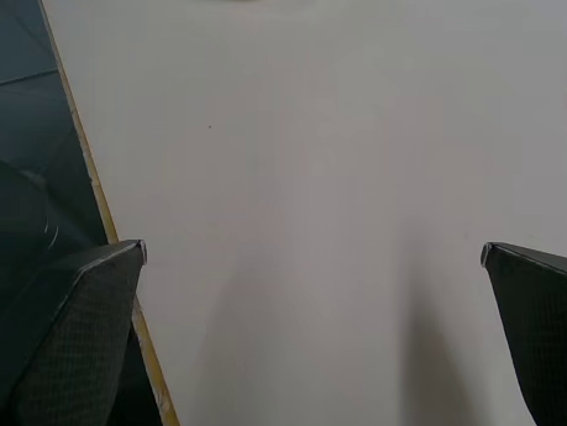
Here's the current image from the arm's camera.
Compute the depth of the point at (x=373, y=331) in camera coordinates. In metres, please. 0.122 m
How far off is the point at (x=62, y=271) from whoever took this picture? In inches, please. 2.9 in
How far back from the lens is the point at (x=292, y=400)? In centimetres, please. 11.4 cm
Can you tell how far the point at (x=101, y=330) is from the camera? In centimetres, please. 7.6 cm
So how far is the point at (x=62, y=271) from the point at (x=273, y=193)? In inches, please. 3.2 in
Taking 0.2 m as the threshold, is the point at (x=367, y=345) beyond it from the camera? no
